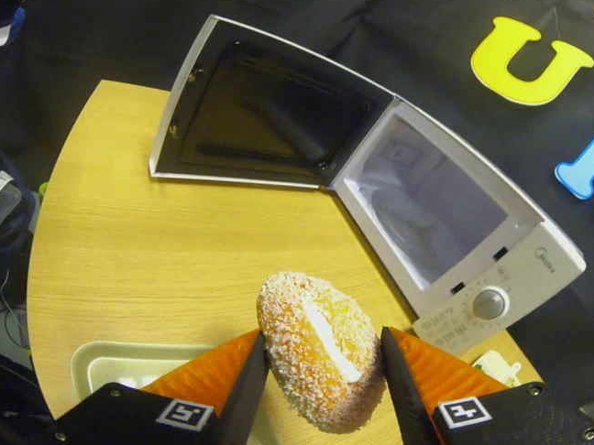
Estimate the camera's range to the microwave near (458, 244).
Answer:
About 36.9 cm.
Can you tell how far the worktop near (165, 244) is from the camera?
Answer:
About 30.0 cm.
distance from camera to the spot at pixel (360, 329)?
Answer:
About 12.8 cm.
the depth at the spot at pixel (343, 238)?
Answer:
About 46.9 cm.
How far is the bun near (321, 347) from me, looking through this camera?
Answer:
About 11.4 cm.
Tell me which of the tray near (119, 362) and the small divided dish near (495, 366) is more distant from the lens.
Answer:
The small divided dish.
